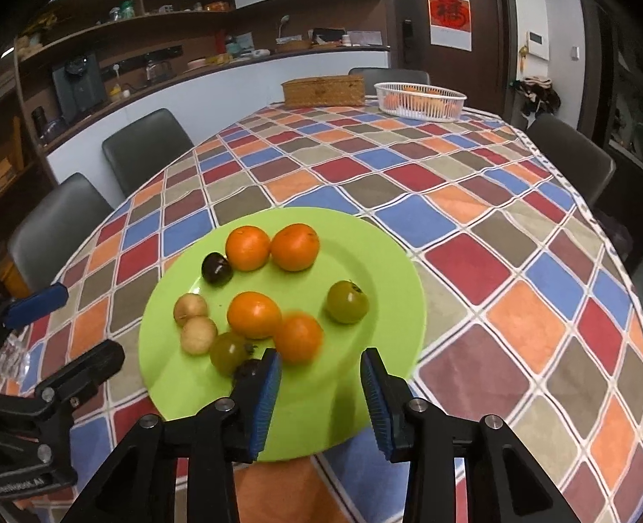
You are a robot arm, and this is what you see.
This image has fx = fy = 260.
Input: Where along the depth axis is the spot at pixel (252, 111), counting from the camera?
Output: About 153.9cm
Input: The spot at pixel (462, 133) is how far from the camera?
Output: About 49.3cm
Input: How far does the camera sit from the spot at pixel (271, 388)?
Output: About 9.5cm
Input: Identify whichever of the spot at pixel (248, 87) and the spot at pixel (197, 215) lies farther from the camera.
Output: The spot at pixel (248, 87)
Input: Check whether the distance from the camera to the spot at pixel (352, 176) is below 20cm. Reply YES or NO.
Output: NO
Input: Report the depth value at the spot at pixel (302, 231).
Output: About 20.4cm
